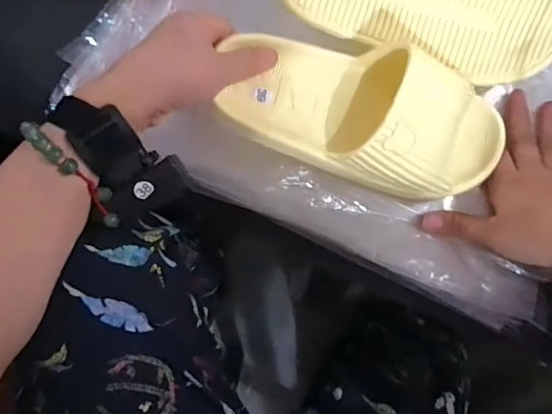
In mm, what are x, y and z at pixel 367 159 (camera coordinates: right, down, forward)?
(67, -35, 358)

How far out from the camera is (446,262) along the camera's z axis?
393 millimetres

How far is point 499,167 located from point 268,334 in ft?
2.706

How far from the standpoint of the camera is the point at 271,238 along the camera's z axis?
3.667ft

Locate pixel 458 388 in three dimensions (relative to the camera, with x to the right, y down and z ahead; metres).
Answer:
(0.223, 0.222, 0.598)

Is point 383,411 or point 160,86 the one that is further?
point 383,411

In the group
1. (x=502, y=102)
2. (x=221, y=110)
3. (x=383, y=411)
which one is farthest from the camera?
(x=383, y=411)

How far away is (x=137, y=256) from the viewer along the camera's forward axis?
36.1 cm

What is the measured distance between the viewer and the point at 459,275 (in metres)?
0.388

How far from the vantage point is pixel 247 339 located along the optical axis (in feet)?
3.663

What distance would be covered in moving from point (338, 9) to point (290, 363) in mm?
893

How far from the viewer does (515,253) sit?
36.3 cm

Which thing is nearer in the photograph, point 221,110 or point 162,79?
point 162,79

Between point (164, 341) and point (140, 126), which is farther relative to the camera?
point (164, 341)

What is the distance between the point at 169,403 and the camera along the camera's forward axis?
0.386 metres

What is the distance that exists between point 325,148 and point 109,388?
23.8 centimetres

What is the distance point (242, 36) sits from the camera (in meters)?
0.369

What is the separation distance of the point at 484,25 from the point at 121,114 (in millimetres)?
294

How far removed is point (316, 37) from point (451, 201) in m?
0.177

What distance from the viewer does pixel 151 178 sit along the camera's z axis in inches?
13.32

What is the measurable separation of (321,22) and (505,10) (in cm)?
14.7

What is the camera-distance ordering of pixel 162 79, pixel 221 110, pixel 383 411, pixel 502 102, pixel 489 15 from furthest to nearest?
pixel 383 411, pixel 502 102, pixel 489 15, pixel 221 110, pixel 162 79

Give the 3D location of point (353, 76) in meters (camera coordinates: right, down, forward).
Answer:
(0.061, -0.103, 0.387)
